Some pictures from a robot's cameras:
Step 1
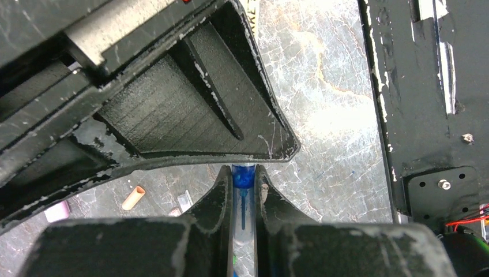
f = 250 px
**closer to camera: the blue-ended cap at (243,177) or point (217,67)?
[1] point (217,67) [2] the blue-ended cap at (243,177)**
[1] point (217,67)

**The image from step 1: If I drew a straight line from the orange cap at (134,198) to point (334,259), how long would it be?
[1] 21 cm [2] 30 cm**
[2] 30 cm

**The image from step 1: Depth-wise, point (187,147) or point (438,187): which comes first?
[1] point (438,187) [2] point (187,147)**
[2] point (187,147)

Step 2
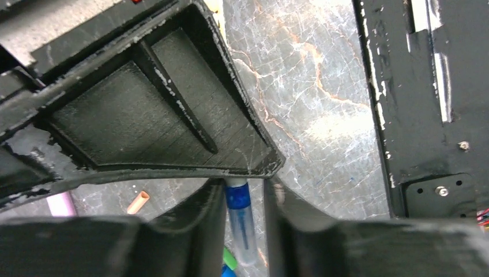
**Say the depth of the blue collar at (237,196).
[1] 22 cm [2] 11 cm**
[2] 11 cm

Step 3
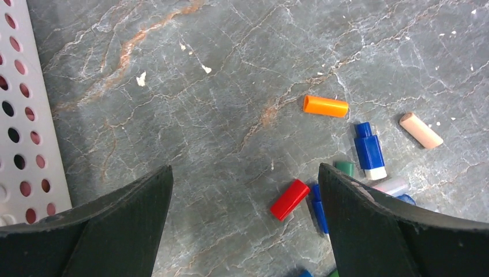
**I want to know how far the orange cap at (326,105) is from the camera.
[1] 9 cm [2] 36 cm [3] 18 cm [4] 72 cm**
[3] 18 cm

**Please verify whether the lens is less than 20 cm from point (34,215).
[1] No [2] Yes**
[2] Yes

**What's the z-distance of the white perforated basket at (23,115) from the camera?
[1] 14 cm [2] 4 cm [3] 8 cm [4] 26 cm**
[1] 14 cm

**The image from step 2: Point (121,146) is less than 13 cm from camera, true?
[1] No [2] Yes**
[2] Yes

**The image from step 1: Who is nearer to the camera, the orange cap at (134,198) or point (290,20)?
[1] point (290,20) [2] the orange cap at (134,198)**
[1] point (290,20)

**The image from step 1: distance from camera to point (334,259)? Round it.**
3 cm

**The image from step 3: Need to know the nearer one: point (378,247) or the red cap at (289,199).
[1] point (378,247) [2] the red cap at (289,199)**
[1] point (378,247)

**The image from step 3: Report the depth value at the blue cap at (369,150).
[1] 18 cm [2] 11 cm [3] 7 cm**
[1] 18 cm

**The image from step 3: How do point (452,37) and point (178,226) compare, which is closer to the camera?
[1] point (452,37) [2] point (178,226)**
[2] point (178,226)

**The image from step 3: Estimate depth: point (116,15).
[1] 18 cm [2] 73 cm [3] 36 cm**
[1] 18 cm

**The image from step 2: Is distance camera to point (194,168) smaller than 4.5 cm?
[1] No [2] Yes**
[1] No

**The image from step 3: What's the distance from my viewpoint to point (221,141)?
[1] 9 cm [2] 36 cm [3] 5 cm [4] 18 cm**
[4] 18 cm

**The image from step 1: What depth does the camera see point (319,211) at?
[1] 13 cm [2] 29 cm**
[2] 29 cm

